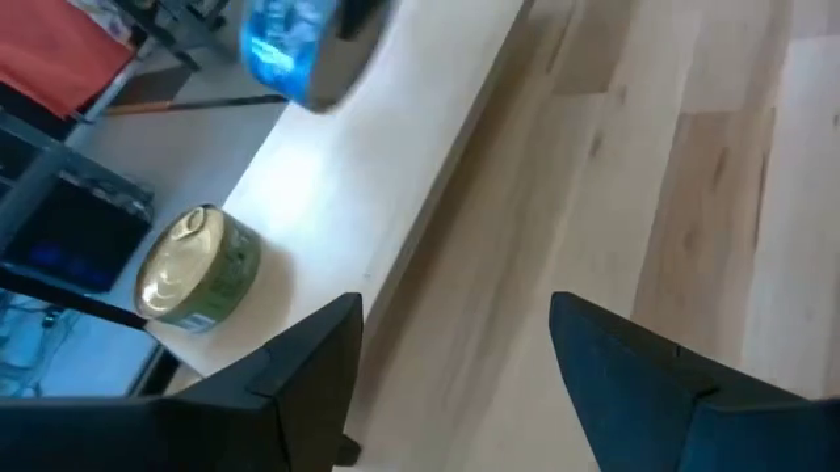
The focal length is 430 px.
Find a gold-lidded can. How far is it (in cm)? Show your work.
Pixel: (200, 268)
Endpoints: (167, 323), (231, 216)
Size in the image = sqrt((231 - 167)**2 + (323 - 216)**2) = 125 px
Real size ~ 7.9 cm
Distance from the camera = focal length * real size / size in the image = 430 * 7.9 / 125 = 27.2 cm
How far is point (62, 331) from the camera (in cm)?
240.9
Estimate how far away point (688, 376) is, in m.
0.064
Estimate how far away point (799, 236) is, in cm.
18.7
